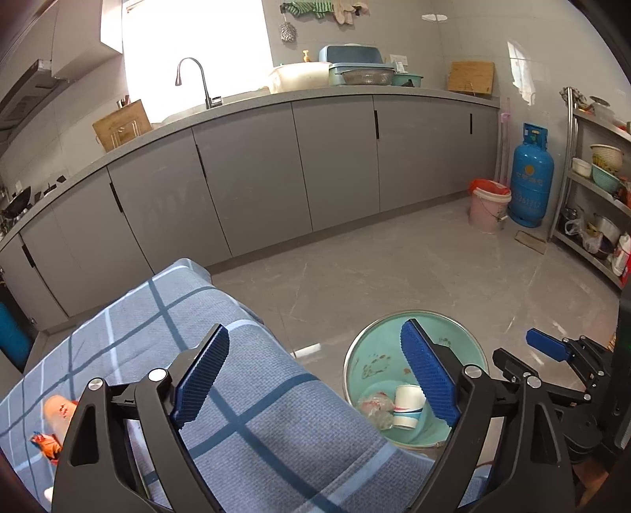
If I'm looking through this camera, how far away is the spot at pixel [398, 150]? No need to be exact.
approx. 1.15 m

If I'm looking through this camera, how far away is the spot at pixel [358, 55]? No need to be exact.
approx. 1.08 m

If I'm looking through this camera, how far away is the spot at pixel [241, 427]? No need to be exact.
approx. 0.17 m

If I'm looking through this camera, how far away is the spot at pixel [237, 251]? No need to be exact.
approx. 1.16 m

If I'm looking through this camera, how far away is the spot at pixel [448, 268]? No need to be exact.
approx. 1.00 m

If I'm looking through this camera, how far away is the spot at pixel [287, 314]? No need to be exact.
approx. 0.94 m

